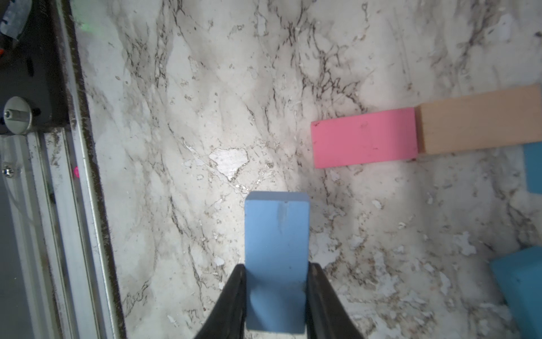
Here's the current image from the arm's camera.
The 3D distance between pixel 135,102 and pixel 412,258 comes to 0.238 metres.
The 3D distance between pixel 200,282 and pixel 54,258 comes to 0.142 metres.
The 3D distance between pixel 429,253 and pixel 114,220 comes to 0.249 metres.
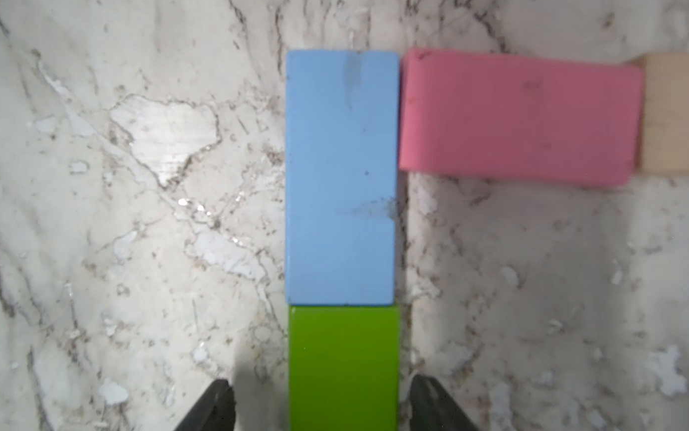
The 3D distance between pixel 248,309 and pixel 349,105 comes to 0.063 metres.
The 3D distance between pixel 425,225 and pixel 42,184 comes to 0.115 metres.
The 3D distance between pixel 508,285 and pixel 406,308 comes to 0.032 metres.
